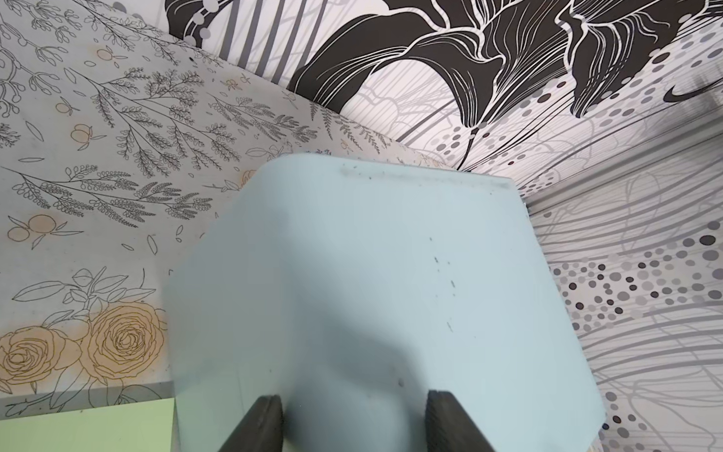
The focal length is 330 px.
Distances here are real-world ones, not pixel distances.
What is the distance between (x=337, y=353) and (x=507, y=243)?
0.385 feet

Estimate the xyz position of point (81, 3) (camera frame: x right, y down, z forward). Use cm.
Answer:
(-20.9, -15.5, 23.6)

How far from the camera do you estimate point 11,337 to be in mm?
160

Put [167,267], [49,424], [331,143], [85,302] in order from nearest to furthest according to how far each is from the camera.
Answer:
[49,424] < [85,302] < [167,267] < [331,143]

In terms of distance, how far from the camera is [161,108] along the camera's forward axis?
250 mm

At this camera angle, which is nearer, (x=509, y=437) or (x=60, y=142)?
(x=509, y=437)

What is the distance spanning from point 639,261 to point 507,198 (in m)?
0.54

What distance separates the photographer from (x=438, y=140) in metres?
0.48

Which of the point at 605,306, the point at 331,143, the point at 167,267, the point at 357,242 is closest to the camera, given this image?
the point at 357,242

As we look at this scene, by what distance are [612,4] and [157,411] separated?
50.1 centimetres

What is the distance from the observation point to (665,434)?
53.1 cm

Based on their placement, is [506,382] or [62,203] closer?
[506,382]

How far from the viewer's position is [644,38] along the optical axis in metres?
0.38

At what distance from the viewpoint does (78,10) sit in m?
0.23

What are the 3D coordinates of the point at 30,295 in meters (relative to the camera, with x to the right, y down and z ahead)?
(-0.175, 0.034, 0.170)

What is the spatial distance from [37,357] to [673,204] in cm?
76.9

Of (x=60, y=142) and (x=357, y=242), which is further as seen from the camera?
(x=60, y=142)

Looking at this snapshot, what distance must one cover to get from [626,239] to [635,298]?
93 millimetres

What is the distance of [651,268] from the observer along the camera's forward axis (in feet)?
1.84

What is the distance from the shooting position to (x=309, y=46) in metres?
0.32

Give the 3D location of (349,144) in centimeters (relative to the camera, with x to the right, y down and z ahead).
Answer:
(-1.4, -8.8, 37.9)

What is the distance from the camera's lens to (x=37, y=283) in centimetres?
17.3

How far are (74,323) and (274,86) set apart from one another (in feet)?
0.83
